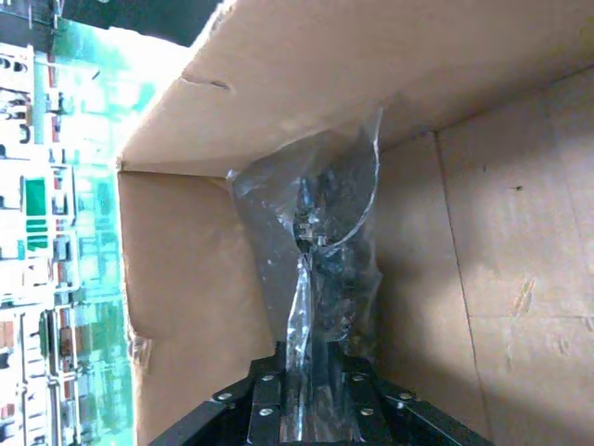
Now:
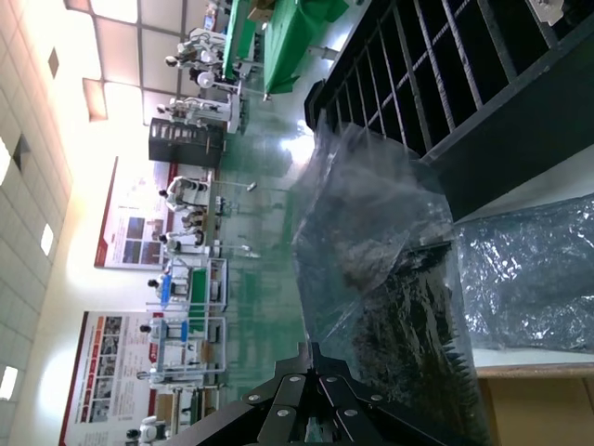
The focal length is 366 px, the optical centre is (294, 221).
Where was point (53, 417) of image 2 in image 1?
out of view
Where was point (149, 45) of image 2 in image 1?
out of view
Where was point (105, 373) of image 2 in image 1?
out of view
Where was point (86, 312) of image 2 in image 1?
out of view
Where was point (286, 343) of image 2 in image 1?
hidden
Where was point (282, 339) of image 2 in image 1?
hidden
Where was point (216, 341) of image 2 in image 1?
[65, 258]
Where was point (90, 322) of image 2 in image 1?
out of view
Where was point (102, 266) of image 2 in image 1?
out of view
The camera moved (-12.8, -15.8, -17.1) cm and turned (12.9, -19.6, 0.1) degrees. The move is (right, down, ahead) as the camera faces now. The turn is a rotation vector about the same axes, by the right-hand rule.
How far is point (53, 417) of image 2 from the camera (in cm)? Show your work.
Match in image 1: out of view, so can't triangulate
Estimated depth ~ 564.9 cm
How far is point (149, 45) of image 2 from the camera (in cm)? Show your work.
Match in image 1: out of view, so can't triangulate
Estimated depth ~ 623.3 cm
